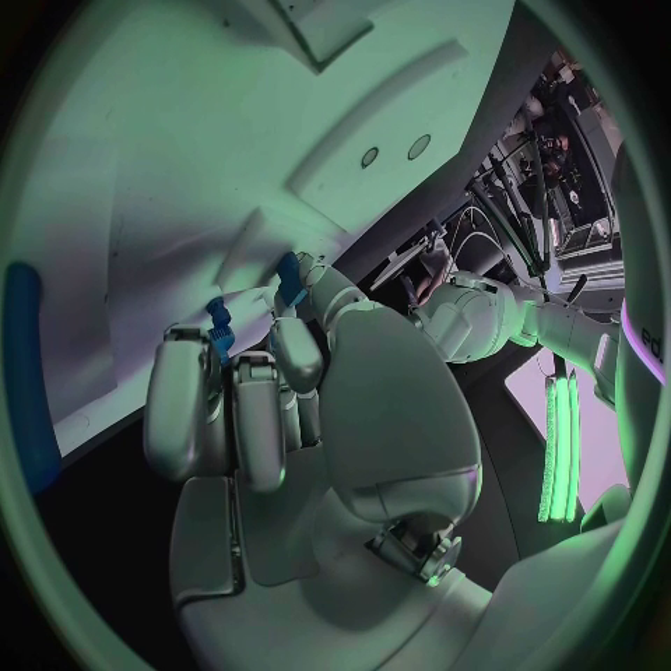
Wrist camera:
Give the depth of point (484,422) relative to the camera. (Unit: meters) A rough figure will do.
1.52 m.

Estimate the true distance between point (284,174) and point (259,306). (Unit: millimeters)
137 mm.

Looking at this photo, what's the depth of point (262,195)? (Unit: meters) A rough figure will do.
0.08 m.

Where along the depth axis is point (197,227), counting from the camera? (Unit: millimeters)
63 mm.

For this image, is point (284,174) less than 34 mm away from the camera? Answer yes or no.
No.

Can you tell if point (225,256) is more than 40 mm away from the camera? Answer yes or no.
Yes.

